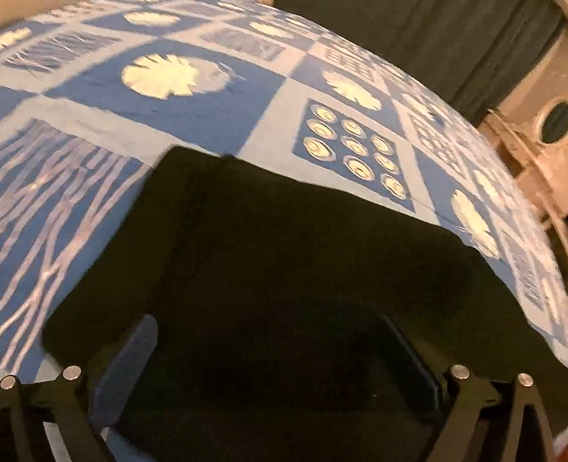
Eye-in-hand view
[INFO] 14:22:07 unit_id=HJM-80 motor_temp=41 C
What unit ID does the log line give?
HJM-80
Please tell me the depth of the dark folded pants seen at x=286, y=261 as seen from the camera. In cm, please.
The depth is 14.3 centimetres.
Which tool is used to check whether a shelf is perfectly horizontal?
A spirit level
distance camera the blue-and-white patterned bedspread seen at x=185, y=119
In cm, please.
Close to 21.3 centimetres.
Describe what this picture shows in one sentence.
A dark piece of cloth lies on a blue-and-white patterned bedspread, with the gripper's fingers at the bottom of the view.
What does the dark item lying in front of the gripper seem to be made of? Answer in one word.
Fabric
